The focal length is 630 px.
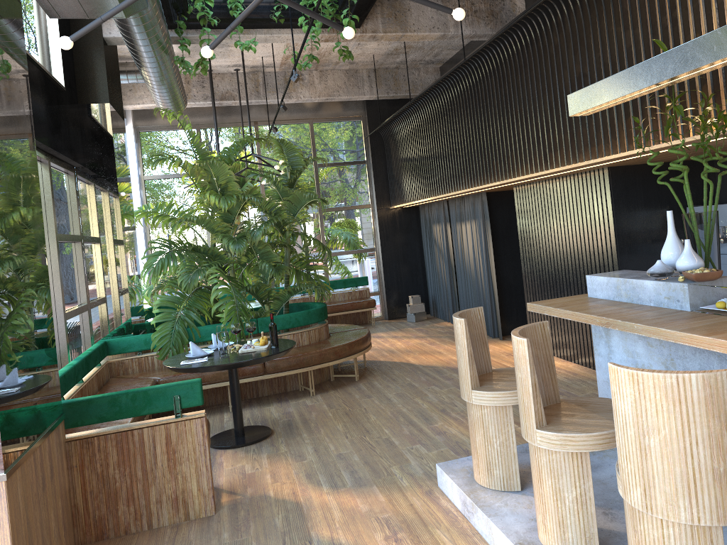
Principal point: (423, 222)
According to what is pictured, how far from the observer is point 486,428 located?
3.53 m

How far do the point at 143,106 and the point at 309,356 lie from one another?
5.60 m

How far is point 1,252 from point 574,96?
3.45 m

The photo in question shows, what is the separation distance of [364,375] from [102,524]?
3786mm

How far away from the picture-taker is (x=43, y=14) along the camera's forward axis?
5.78m

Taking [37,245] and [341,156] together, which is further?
[341,156]

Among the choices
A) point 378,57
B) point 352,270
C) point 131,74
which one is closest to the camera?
point 131,74

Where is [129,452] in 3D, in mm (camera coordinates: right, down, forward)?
(-1774, 1392, 3808)

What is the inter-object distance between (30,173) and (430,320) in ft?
26.3

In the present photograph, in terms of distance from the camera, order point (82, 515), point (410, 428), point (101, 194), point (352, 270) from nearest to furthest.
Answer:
point (82, 515)
point (410, 428)
point (101, 194)
point (352, 270)

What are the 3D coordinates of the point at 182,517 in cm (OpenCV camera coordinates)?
(-149, 182, 388)

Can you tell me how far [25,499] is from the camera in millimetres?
2972

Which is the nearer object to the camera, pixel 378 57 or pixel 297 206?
pixel 297 206

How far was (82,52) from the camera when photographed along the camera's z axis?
256 inches

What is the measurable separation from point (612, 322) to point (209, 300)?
5.02m

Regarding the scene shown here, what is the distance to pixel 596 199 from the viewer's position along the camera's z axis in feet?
20.1

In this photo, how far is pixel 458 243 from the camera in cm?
975

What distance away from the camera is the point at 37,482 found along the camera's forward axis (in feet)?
10.3

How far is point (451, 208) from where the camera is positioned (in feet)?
32.8

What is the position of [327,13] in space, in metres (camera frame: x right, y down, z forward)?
(-0.98, -2.11, 6.40)

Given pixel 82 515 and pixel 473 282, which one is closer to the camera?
pixel 82 515

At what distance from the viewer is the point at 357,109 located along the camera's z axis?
457 inches

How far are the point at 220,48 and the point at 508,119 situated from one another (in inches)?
181
